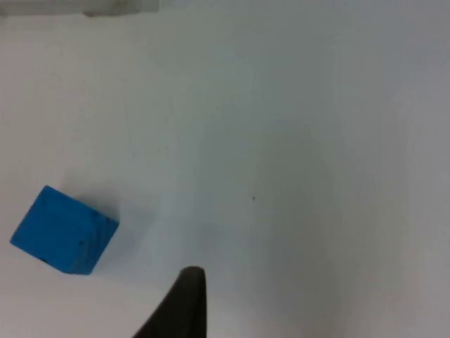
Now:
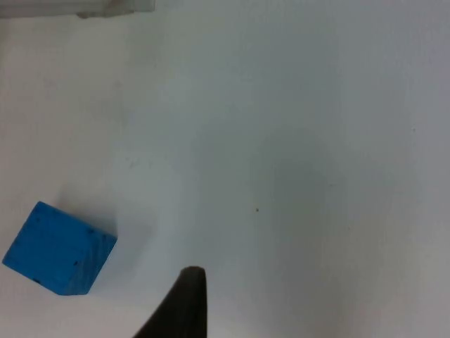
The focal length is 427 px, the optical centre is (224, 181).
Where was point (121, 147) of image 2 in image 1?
[125, 138]
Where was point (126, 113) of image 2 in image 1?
[129, 106]
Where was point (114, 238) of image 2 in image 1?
[117, 222]
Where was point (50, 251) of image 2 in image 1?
[56, 231]
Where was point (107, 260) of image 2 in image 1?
[109, 243]
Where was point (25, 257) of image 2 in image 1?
[33, 237]
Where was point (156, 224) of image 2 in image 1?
[156, 211]
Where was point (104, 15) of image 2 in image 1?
[110, 13]
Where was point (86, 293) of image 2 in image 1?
[89, 273]
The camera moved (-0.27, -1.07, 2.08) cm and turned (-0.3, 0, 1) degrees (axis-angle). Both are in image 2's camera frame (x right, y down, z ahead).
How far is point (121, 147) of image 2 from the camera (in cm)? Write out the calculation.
Same point in image 1: (125, 138)
Lens distortion: small
Corrected for the turn = (125, 138) rotated by (0.3, 0, -1) degrees = (124, 137)
Disparity in y = 137 - 147 = -10 px
Pixels from centre = 137 - 181 = -44 px
Depth = (focal length × move down - pixels from centre × move ahead) / disparity = (427 × (-1.07) - (-44) × 2.08) / (-10) = (-456.89 - (-91.52)) / (-10) = -365.37 / (-10) = 36.5 cm
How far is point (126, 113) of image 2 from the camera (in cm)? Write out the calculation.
Same point in image 1: (129, 106)
Lens distortion: small
Corrected for the turn = (129, 106) rotated by (0.3, 0, -1) degrees = (128, 105)
Disparity in y = 105 - 113 = -8 px, too small to triangulate
Depth by eye ≈ 37.6 cm
